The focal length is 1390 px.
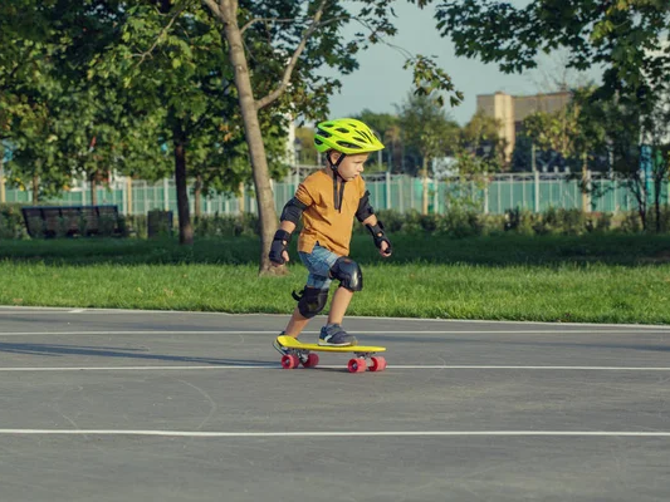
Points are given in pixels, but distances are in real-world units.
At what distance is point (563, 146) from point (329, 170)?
55962 mm

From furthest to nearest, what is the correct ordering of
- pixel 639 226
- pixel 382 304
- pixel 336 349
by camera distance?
pixel 639 226, pixel 382 304, pixel 336 349

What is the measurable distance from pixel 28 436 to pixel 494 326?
7512 mm

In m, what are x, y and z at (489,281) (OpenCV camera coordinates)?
(2.10, 0.42, 18.88)

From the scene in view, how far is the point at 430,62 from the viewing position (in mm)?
22832

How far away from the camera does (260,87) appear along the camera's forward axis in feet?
83.6

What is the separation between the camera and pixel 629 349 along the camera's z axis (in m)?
11.9

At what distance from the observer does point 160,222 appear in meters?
43.4

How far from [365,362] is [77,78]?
19.5 metres

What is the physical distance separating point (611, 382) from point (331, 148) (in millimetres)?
2606

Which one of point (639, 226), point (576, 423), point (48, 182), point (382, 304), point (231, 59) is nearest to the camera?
point (576, 423)

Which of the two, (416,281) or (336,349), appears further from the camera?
(416,281)

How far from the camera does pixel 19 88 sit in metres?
28.7

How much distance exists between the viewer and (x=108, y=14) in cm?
2917

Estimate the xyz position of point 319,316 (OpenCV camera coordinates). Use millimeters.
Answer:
(-169, 737, 15538)

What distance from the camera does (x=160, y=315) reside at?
1610 cm

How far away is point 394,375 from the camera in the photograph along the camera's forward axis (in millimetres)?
10146

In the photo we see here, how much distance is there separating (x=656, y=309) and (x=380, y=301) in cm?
328

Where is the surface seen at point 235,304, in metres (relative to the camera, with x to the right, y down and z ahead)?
(-1.20, 0.65, 16.80)

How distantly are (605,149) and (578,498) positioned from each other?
30.6 m

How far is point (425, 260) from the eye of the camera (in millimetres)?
24004

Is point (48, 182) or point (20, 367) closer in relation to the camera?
point (20, 367)

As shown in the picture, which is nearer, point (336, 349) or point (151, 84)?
point (336, 349)
